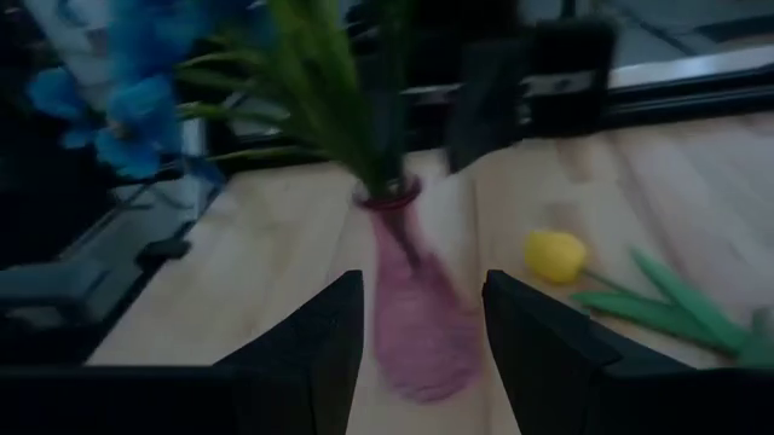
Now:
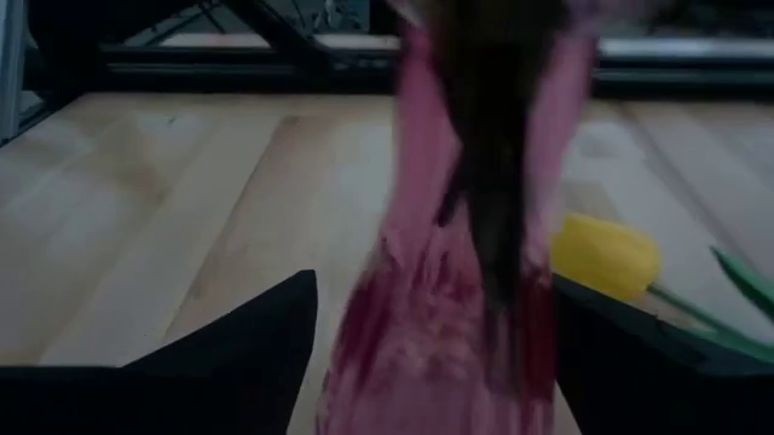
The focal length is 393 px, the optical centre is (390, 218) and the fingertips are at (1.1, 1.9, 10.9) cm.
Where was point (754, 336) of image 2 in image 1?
[645, 295]
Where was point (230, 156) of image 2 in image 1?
[327, 209]
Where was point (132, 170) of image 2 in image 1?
[271, 224]
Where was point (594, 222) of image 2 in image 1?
[547, 234]
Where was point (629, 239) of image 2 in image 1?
[567, 243]
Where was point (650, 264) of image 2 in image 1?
[577, 257]
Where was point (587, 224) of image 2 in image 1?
[541, 235]
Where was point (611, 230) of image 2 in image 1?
[557, 238]
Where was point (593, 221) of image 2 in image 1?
[547, 233]
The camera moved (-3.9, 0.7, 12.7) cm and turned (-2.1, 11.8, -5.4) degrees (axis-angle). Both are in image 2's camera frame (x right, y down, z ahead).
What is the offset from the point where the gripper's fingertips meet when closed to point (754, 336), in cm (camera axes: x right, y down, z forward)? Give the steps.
In image 1: (645, 295)
Lens distortion: small
Without the rotation = (645, 295) rotated by (2.1, -11.8, 5.4) degrees = (535, 291)
Shift in x = 535 - 754 = -219 px
Pixels from centre = 535 - 390 = 145 px
Depth = (focal length * move right - pixels from centre * move ahead) / shift = (393 * (-3.9) - 145 * 12.7) / (-219) = (-1532.7 - 1841.5) / (-219) = -3374.2 / (-219) = 15.4 cm
Right of the camera ≈ 14.4 cm
Down from the camera ≈ 4.7 cm
Offset = (right, down, depth) - fingertips = (14.4, 4.7, 15.4) - (1.1, 1.9, 10.9) = (13.3, 2.8, 4.5) cm
Between the fingers? no
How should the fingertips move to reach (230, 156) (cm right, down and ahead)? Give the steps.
In image 1: (327, 209)
Lens distortion: small
Without the rotation = (327, 209) rotated by (2.1, -11.8, 5.4) degrees = (242, 183)
Shift in y = 183 - 156 = 27 px
Pixels from centre = 183 - 218 = -35 px
Depth = (focal length * move down - pixels from centre * move ahead) / shift = (393 * 0.7 - (-35) * 12.7) / 27 = (275.1 - (-444.5)) / 27 = 719.6 / 27 = 26.7 cm
Right of the camera = (x - centre x) * depth / focal length = (230 - 390) * 26.7 / 393 = -10.9 cm
Down from the camera = (y - centre y) * depth / focal length = (156 - 218) * 26.7 / 393 = -4.2 cm
Offset = (right, down, depth) - fingertips = (-10.9, -4.2, 26.7) - (1.1, 1.9, 10.9) = (-12.0, -6.1, 15.8) cm
Between the fingers? no
